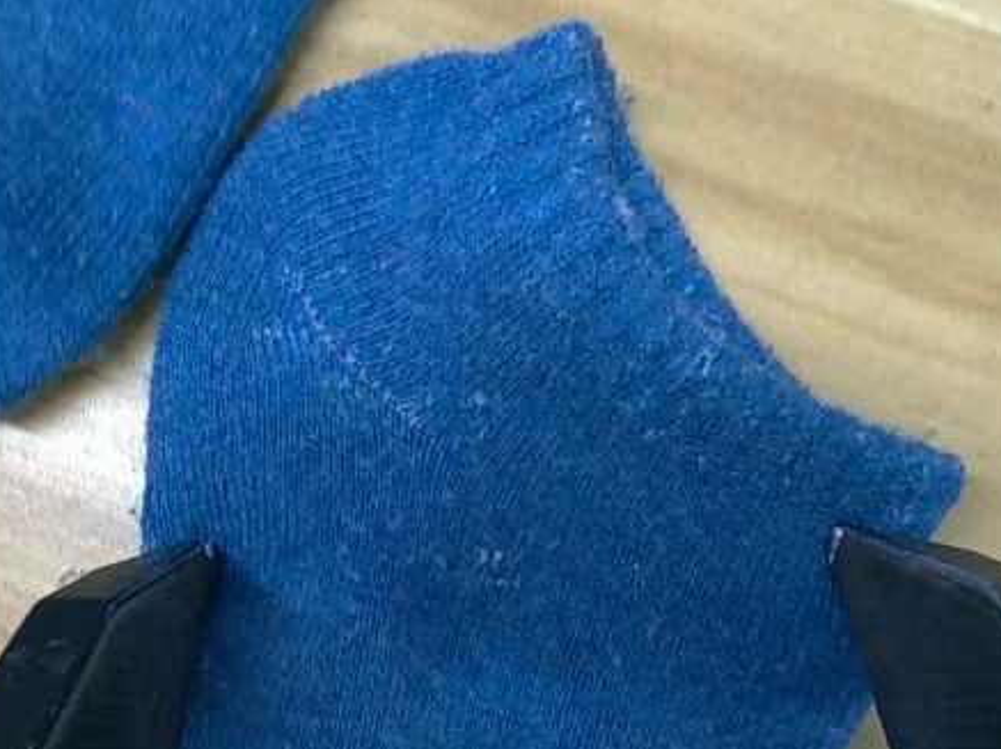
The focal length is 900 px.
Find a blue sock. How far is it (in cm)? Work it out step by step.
Position in the image: (530, 699)
Edge pixels: (147, 509), (826, 552)
Size in the image = sqrt((826 - 147)^2 + (552 - 509)^2) = 680 px
True size: about 7.7 cm
Depth = focal length * true size / size in the image = 900 * 7.7 / 680 = 10.2 cm
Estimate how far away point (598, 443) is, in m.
0.097
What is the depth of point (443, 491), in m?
0.099
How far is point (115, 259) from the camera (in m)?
0.105
